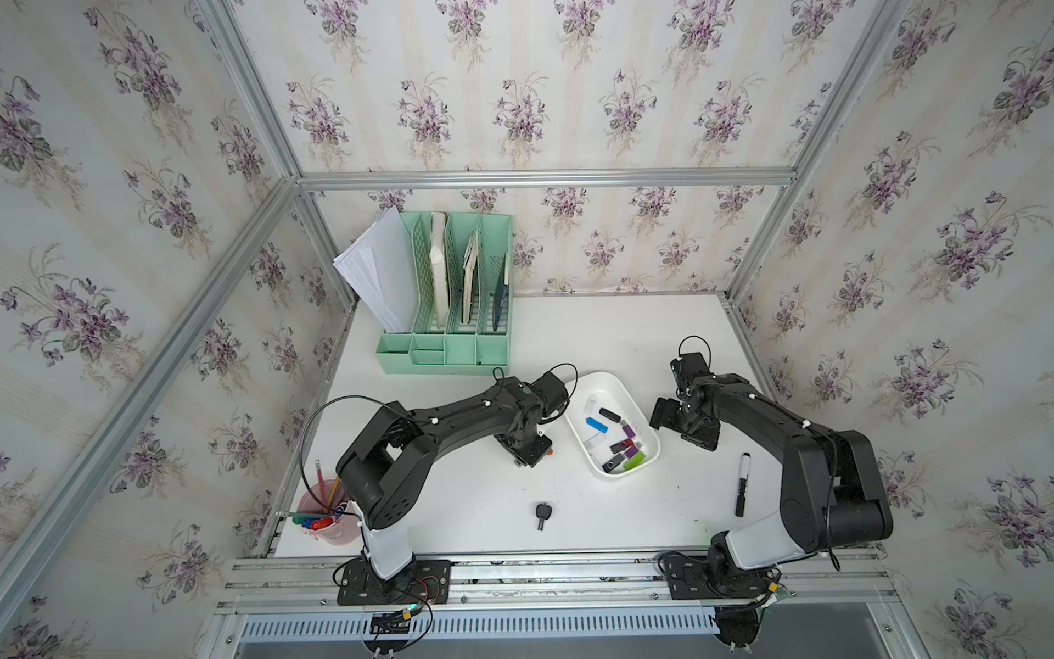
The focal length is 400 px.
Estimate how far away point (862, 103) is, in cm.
81.4
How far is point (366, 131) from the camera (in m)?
0.895
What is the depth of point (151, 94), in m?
0.612
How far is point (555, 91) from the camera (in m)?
0.854
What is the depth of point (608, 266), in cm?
121.6
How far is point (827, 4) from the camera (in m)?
0.746
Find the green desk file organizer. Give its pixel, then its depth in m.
(464, 260), 1.008 m
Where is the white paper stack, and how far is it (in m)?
(379, 264), 0.965 m
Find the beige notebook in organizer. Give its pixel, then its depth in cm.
(469, 286), 104.3 cm
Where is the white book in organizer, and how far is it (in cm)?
(437, 255), 94.1 cm
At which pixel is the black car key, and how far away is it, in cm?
(543, 511), 79.5 cm
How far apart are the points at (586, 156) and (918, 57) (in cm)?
60.4
